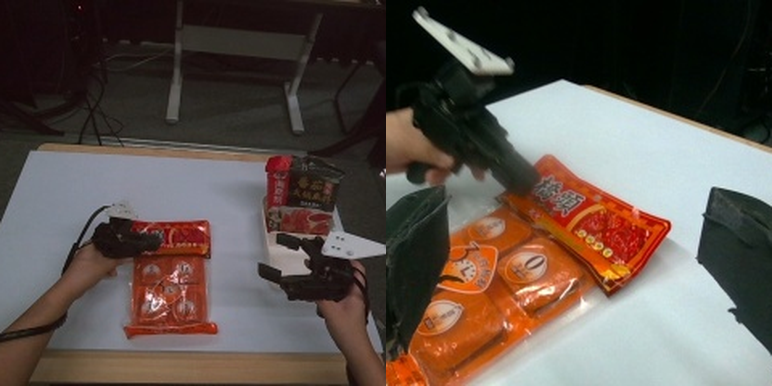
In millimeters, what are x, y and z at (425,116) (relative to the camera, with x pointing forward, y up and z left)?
(304, 70, 140)

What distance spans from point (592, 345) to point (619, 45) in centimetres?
150.3

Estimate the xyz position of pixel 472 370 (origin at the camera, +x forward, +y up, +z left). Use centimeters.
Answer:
(24.2, -12.7, 7.7)

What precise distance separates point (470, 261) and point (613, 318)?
13.1 centimetres

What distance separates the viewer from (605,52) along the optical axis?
1585mm

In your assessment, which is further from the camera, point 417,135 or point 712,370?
point 417,135

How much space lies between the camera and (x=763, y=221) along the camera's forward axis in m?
0.081

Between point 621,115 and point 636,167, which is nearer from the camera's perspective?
point 636,167

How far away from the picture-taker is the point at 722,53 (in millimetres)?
1453

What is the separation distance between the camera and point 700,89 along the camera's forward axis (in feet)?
5.098

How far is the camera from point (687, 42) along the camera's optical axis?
4.735 feet

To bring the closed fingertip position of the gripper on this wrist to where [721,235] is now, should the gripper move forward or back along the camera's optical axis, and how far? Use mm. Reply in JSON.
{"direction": "back", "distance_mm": 20}

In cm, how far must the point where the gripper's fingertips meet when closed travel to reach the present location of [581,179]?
28.7

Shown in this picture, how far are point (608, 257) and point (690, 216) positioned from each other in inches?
4.37

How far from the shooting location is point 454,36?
31.4cm

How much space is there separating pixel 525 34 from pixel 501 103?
0.833 m

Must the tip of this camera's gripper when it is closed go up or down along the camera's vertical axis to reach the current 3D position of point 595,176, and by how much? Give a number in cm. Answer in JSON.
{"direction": "up", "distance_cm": 2.7}

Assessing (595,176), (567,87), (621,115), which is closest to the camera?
(595,176)

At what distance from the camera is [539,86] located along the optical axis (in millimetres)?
1510

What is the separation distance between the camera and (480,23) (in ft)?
3.944

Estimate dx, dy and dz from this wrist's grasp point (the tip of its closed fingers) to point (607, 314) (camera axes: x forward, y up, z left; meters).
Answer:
(0.170, -0.090, -0.026)

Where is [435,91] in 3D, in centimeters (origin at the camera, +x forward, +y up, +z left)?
(30.8, 9.4, 13.3)

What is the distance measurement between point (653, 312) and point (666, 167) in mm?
214

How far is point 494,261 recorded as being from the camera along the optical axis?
30.3cm

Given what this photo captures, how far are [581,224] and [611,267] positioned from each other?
0.064 m

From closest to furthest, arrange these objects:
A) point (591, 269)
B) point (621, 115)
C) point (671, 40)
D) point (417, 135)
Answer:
point (591, 269) → point (417, 135) → point (621, 115) → point (671, 40)

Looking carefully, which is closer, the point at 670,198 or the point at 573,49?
the point at 670,198
